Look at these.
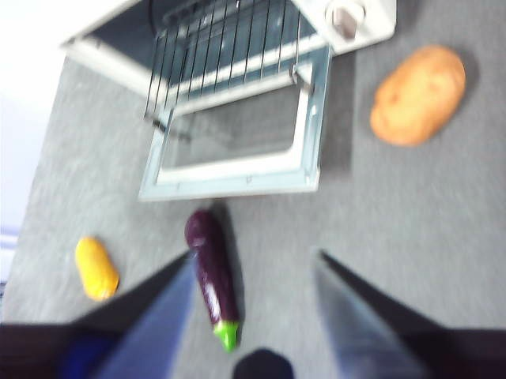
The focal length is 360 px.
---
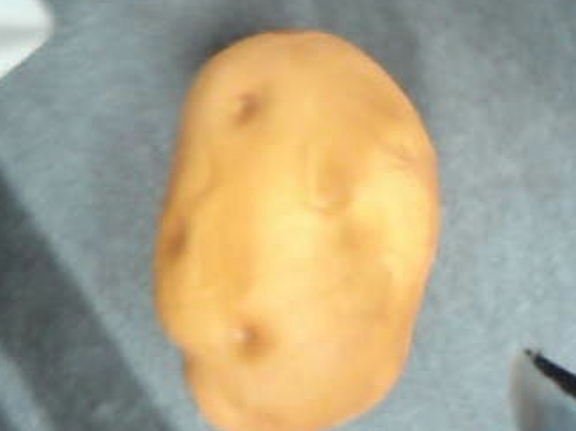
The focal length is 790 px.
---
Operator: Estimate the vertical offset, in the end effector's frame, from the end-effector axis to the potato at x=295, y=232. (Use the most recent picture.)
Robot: up by 1.0 cm
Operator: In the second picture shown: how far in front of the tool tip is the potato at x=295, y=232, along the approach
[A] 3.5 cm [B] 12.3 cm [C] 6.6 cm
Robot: A
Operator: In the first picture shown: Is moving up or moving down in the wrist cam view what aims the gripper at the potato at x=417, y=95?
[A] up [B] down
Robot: A
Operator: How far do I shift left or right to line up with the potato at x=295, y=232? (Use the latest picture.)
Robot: right by 0.7 cm
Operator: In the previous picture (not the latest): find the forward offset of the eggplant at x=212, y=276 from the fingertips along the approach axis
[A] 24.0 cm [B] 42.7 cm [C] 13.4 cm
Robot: A
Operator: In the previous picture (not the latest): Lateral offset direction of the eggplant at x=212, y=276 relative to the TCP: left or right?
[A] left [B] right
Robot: A
